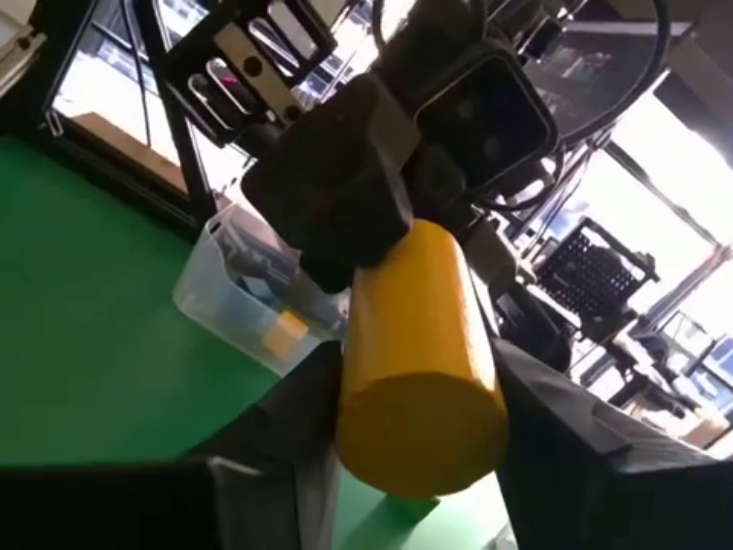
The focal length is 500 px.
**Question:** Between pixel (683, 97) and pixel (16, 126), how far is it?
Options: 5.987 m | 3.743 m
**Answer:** 3.743 m

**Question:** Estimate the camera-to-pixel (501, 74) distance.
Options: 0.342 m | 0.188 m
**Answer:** 0.188 m

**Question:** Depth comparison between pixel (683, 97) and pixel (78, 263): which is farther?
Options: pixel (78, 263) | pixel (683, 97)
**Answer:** pixel (683, 97)

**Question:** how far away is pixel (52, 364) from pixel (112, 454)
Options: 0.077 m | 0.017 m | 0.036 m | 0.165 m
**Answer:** 0.077 m

